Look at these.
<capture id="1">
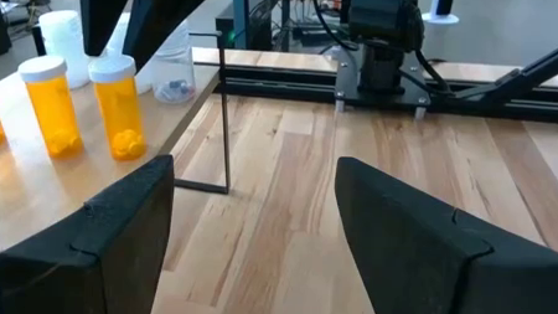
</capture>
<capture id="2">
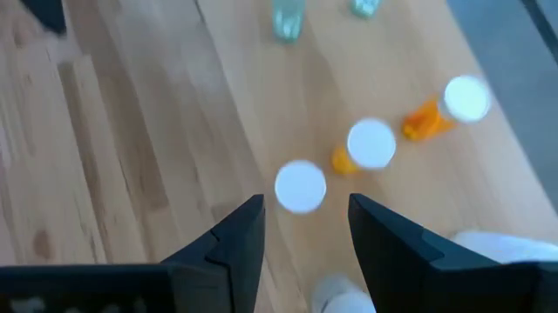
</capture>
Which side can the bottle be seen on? right
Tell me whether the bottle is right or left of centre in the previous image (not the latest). left
